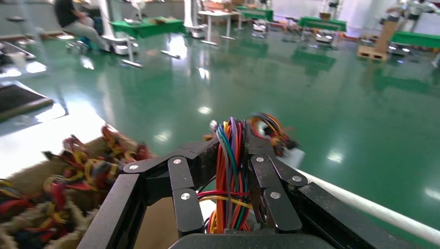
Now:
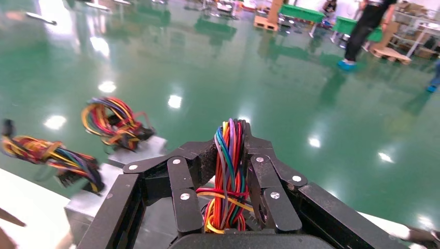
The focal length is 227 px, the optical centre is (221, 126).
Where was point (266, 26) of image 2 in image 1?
[373, 56]
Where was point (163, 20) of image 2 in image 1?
[261, 52]
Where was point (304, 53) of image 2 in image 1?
[422, 85]
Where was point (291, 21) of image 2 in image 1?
[405, 49]
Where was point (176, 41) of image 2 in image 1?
[272, 71]
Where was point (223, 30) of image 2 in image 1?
[320, 60]
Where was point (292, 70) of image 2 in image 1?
[403, 103]
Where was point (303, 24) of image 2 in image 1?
[422, 52]
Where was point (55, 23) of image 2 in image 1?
[179, 57]
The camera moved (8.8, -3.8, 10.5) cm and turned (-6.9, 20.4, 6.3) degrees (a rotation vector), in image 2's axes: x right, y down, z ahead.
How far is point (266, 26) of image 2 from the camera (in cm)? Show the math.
In image 1: (373, 56)
Lens distortion: small
Without the rotation = (373, 56) rotated by (6.9, -20.4, -6.3) degrees = (271, 27)
Shift in x = 271 - 266 = 5 px, too small to triangulate
Depth: about 473.0 cm
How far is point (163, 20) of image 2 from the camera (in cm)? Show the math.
In image 1: (261, 52)
Lens distortion: small
Without the rotation = (261, 52) rotated by (6.9, -20.4, -6.3) degrees = (169, 20)
Shift in x = 169 - 163 = 6 px, too small to triangulate
Depth: about 397.5 cm
